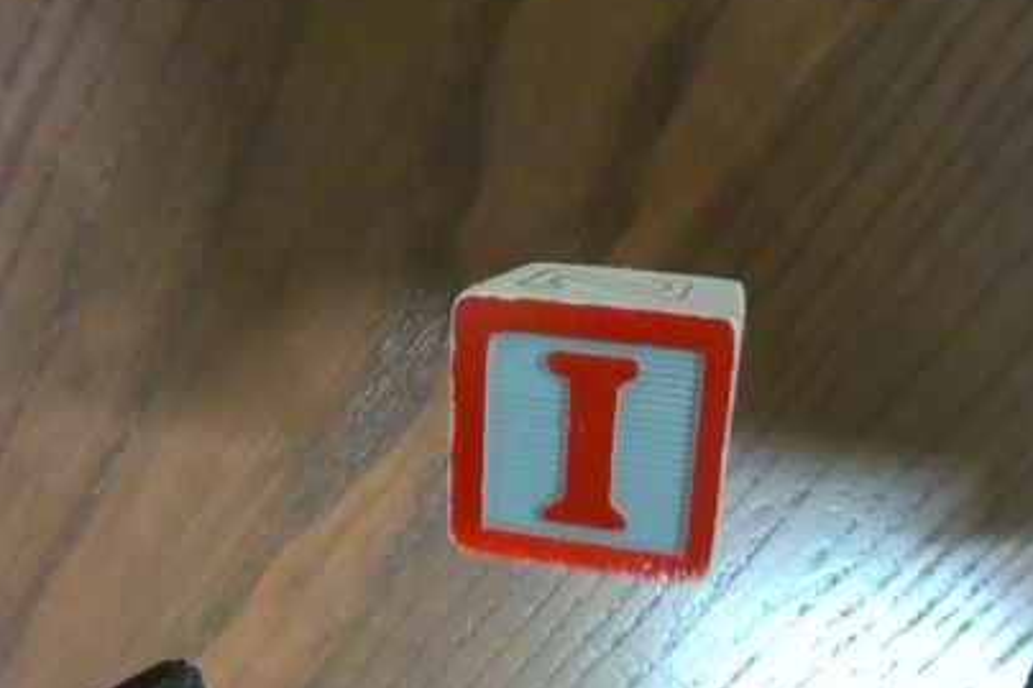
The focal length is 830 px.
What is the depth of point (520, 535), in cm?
9.2
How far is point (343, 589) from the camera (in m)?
0.134
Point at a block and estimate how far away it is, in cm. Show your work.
Pixel: (597, 349)
Endpoints: (454, 402), (726, 432)
Size in pixels = √((726 - 454)² + (432 - 402)²) = 274 px
True size ≈ 2.9 cm
Distance from the camera = focal length × true size / size in pixels = 830 × 2.9 / 274 = 8.8 cm
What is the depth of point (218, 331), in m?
0.125
